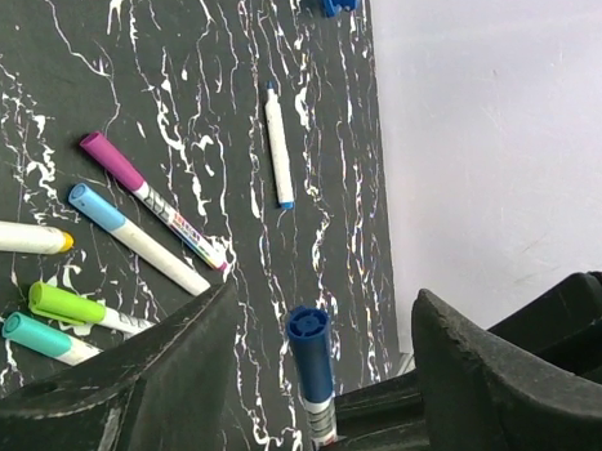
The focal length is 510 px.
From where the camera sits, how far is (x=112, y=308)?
0.961 ft

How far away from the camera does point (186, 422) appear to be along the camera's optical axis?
101mm

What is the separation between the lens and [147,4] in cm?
31.9

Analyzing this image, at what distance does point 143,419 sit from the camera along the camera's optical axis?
7.8cm

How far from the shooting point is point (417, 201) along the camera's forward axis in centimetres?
75.6

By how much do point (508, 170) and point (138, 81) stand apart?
0.545 meters

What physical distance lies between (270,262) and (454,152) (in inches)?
15.38

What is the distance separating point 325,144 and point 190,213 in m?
0.234

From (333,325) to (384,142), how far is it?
310mm

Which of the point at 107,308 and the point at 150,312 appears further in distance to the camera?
the point at 150,312

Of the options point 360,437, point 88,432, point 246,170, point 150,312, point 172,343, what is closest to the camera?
point 88,432

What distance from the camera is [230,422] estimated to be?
39.2 cm

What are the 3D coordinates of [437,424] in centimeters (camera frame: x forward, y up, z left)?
(11.0, -4.4, -3.0)

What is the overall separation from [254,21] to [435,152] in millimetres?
387

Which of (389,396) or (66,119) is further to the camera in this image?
(66,119)

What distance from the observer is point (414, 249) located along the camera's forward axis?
776mm

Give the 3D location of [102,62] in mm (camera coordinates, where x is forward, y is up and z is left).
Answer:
(288, 91, 111)

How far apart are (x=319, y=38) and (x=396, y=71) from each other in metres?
0.220

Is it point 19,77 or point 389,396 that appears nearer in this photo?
point 389,396

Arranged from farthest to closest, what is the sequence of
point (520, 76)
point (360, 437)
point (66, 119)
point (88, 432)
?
1. point (520, 76)
2. point (66, 119)
3. point (360, 437)
4. point (88, 432)

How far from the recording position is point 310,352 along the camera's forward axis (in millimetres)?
142

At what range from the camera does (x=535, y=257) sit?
70.8cm

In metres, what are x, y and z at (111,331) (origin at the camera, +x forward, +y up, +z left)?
(0.292, -0.060, 0.107)
